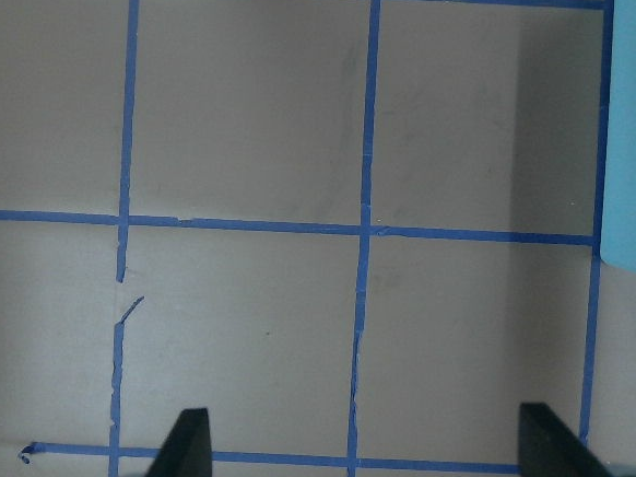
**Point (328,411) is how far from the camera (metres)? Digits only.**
0.528

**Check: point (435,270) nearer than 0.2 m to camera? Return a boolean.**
False

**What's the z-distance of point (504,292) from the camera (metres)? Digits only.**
0.522

